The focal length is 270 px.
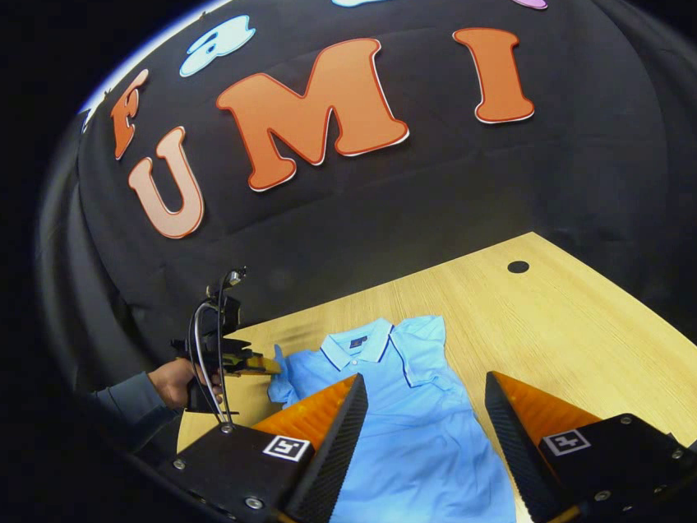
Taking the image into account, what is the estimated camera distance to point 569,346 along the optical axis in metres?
0.284

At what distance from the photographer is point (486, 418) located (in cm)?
26.3

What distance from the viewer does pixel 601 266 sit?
503 mm

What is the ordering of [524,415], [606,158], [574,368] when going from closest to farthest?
[524,415] → [574,368] → [606,158]

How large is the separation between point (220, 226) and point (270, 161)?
0.220m

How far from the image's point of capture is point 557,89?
333 millimetres

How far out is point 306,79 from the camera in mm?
400

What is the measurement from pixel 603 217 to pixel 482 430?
66.3cm

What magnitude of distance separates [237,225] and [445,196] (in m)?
0.490

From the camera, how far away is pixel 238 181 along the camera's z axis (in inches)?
20.79

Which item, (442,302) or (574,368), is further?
(442,302)

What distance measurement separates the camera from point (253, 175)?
51.9 cm

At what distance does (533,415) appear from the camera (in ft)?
0.233

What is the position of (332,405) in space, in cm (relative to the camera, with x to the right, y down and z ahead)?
(-1.3, 7.9, 11.2)

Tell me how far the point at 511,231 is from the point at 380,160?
411 millimetres

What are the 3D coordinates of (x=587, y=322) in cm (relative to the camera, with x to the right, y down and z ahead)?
(39.3, 12.2, 29.6)

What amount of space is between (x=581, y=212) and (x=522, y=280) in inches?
12.20

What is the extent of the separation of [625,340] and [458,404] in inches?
11.80

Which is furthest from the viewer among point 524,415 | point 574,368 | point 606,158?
point 606,158

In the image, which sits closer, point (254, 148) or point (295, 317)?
point (254, 148)

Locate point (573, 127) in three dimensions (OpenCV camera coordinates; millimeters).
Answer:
(507, -386, 379)

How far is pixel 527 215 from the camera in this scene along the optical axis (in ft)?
1.841

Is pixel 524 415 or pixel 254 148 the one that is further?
pixel 254 148
